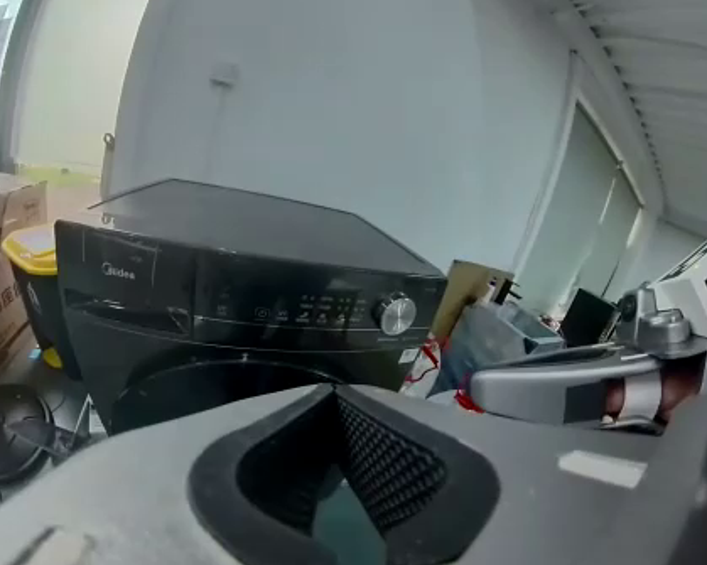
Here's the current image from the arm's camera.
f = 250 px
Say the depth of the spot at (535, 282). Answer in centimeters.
roughly 184.8 centimeters
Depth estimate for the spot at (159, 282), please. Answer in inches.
roughly 9.7 inches
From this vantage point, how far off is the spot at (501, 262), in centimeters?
roughly 154.7 centimeters
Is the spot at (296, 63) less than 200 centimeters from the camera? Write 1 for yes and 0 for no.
1
